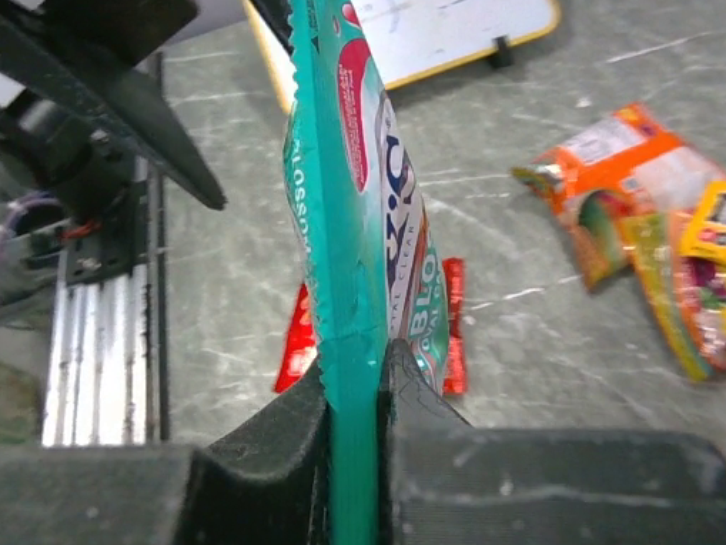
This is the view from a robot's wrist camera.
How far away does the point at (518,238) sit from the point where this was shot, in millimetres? 472 millimetres
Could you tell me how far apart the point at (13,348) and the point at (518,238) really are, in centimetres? 127.9 centimetres
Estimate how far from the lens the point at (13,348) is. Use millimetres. 1322 millimetres
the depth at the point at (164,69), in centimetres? 72.3 centimetres
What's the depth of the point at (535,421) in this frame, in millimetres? 389 millimetres
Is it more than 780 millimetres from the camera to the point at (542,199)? no
